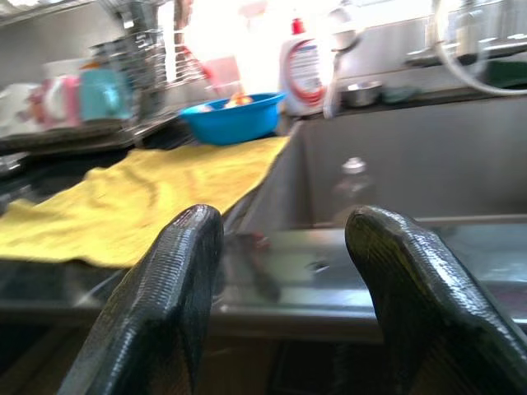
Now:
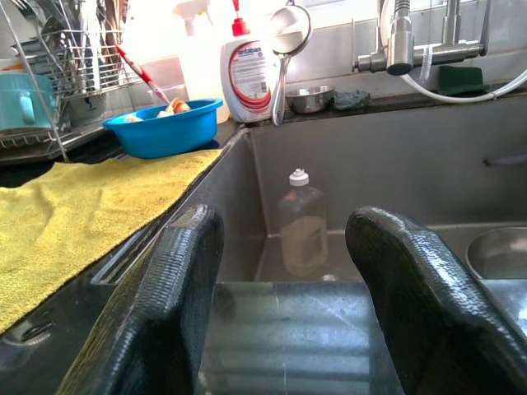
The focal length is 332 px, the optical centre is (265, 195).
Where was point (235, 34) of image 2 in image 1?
[293, 33]
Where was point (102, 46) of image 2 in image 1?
[174, 45]
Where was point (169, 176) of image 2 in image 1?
[247, 158]
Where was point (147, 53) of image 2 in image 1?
[208, 52]
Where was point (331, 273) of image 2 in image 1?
hidden
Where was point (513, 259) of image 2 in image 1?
out of view
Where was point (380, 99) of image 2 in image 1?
[429, 93]
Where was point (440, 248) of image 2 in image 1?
on the gripper
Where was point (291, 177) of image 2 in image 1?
[345, 165]
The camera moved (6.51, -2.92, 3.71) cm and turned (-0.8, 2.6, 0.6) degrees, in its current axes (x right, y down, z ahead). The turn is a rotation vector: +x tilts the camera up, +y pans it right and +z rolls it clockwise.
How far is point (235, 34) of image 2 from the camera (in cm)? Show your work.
Match in image 1: (293, 33)
Lens distortion: small
Without the rotation = (293, 33) rotated by (0.8, -2.6, -0.6) degrees = (276, 27)
Shift in x = 276 − 235 = 41 px
Pixels from centre = 276 − 265 = 11 px
Depth = (focal length × move right − pixels from centre × move ahead) / shift = (332 × 6.51 − 11 × 3.71) / 41 = (2161.32 − 40.81) / 41 = 2120.51 / 41 = 51.7 cm
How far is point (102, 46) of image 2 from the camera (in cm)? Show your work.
Match in image 1: (174, 45)
Lens distortion: small
Without the rotation = (174, 45) rotated by (0.8, -2.6, -0.6) degrees = (155, 38)
Shift in x = 155 − 102 = 53 px
Pixels from centre = 155 − 265 = -110 px
Depth = (focal length × move right − pixels from centre × move ahead) / shift = (332 × 6.51 − (-110) × 3.71) / 53 = (2161.32 − (-408.1)) / 53 = 2569.42 / 53 = 48.5 cm
